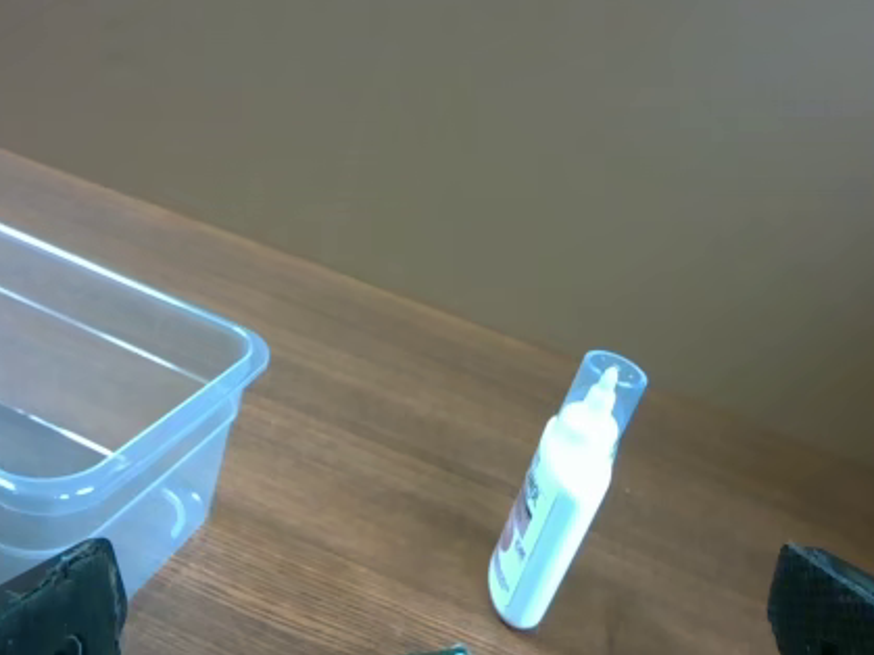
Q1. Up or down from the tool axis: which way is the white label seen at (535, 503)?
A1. Down.

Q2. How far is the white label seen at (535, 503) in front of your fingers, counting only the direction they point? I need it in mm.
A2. 180 mm.

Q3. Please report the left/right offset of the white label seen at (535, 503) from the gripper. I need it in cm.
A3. 3.1 cm to the right.

